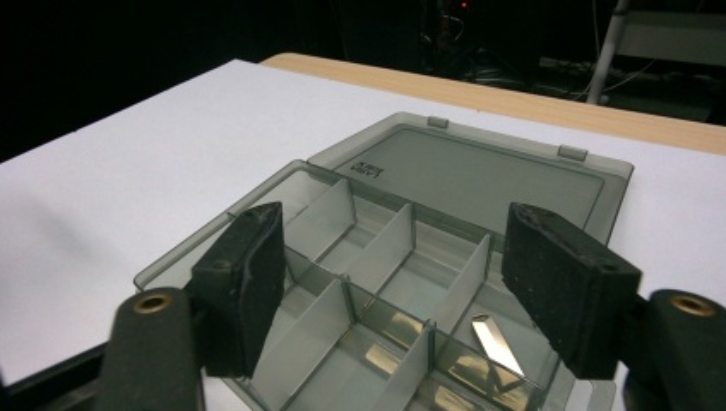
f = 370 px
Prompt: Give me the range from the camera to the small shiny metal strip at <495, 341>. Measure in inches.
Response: 7.3 in

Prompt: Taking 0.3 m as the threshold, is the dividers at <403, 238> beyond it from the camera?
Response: nope

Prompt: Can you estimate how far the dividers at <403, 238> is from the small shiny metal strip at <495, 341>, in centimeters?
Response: 7.5 cm

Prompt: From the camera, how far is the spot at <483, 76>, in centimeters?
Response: 169.6 cm

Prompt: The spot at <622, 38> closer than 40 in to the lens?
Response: nope

